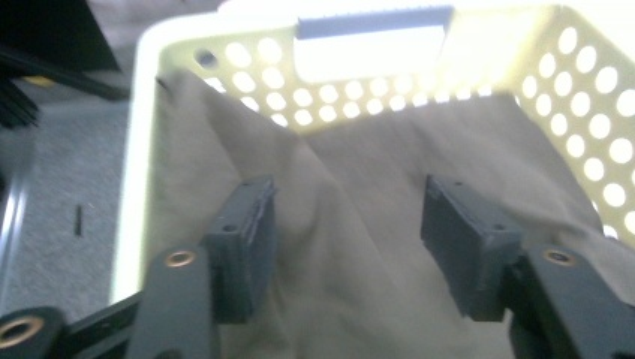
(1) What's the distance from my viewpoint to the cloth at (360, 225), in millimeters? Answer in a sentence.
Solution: That's 155 mm.
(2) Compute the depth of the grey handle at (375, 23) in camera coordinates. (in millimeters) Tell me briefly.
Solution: Around 155 mm.
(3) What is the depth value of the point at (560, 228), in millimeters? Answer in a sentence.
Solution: That's 142 mm.
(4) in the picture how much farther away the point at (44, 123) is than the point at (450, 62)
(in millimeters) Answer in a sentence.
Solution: The gap is 833 mm.
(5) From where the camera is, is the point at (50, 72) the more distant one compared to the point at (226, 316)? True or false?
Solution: true
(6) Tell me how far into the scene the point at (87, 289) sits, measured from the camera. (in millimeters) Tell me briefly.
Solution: Approximately 789 mm.
